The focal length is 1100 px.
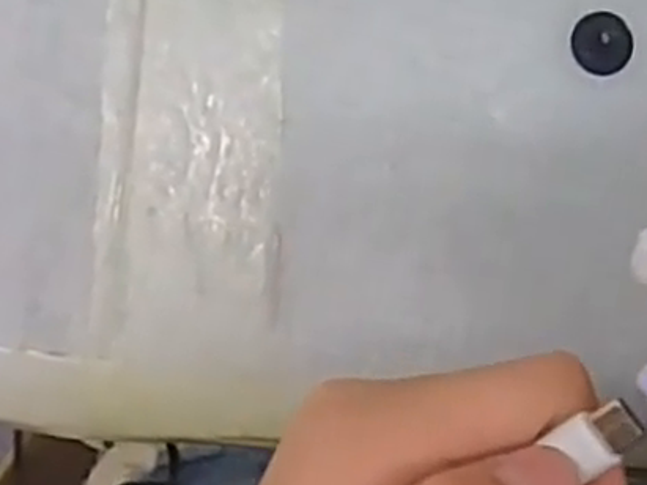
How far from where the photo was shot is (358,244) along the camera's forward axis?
0.875 feet

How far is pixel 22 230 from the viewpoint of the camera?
10.50 inches

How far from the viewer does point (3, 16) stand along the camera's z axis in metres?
0.27

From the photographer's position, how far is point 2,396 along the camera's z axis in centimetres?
26.8

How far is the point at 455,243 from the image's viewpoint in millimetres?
267

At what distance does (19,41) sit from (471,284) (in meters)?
0.12

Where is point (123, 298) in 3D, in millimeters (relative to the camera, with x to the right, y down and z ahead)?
(-46, 13, 267)

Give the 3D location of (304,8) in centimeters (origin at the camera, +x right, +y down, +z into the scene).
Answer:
(-0.4, -5.5, 26.5)

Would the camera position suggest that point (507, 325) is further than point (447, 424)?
Yes

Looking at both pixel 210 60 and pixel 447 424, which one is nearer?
pixel 447 424

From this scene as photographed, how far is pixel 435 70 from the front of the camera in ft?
0.87

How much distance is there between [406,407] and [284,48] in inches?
4.25

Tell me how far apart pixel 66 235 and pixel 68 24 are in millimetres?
49

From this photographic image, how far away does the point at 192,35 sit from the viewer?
265 millimetres

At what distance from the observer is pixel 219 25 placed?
264 mm

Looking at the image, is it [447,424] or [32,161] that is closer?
[447,424]

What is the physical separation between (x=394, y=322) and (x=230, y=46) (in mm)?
75

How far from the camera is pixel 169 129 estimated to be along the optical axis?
265 millimetres

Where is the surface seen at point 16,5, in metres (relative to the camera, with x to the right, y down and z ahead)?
(-0.069, -0.054, 0.267)

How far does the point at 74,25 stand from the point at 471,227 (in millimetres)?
103
